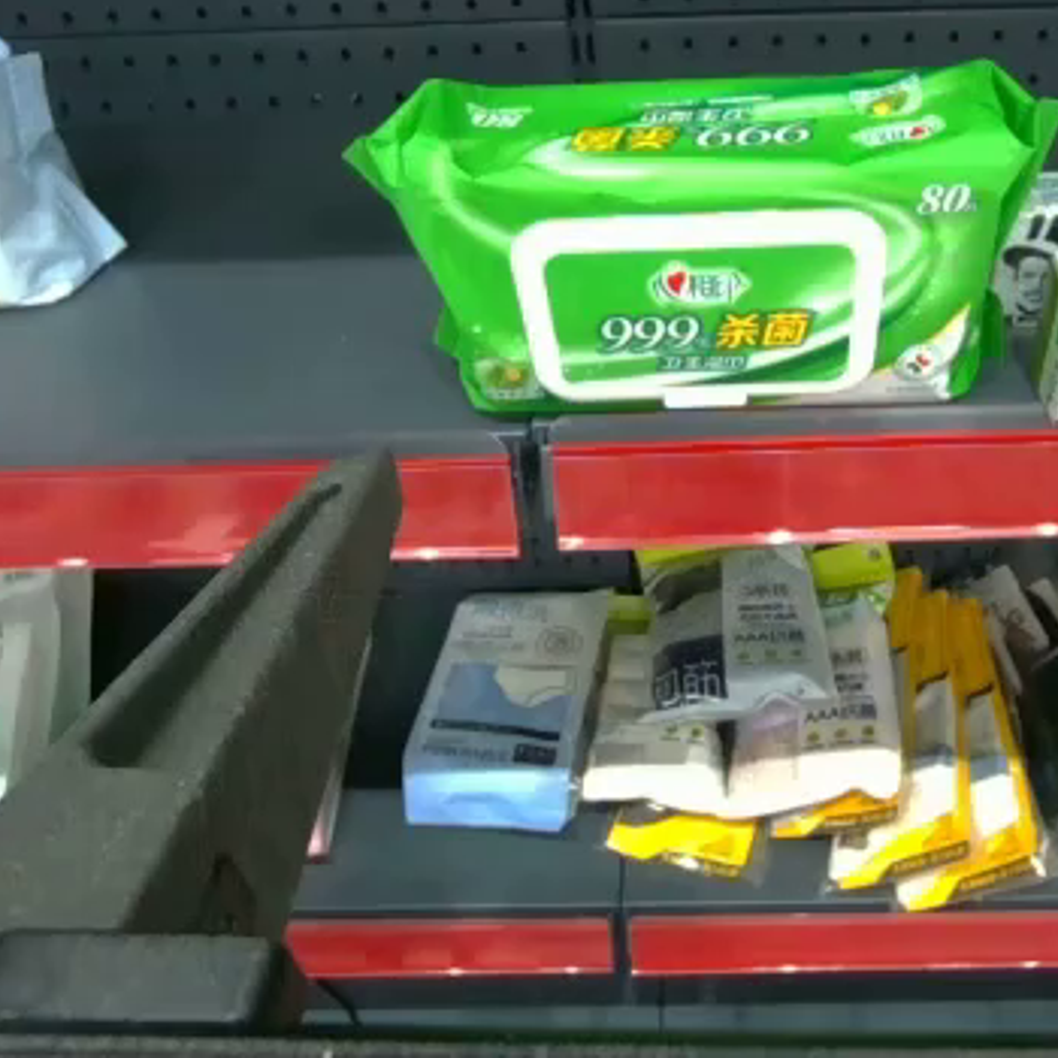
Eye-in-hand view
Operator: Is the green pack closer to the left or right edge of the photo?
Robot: Right
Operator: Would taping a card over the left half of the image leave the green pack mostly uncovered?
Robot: Yes
